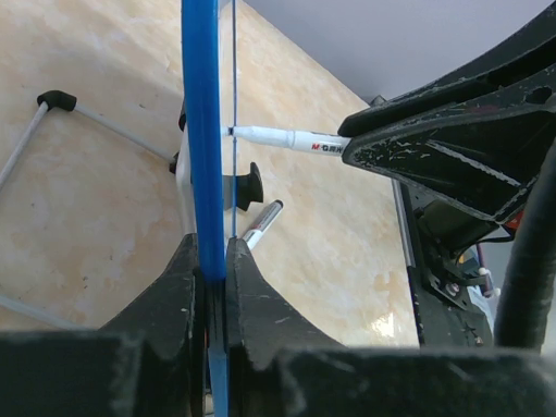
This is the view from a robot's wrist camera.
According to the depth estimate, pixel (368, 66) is 764 mm from the camera.
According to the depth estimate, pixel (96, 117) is 308 mm from the camera.
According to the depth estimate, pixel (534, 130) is 212 mm from the camera.
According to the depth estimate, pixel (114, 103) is 332 mm from the camera.
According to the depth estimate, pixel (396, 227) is 541 mm from the camera.
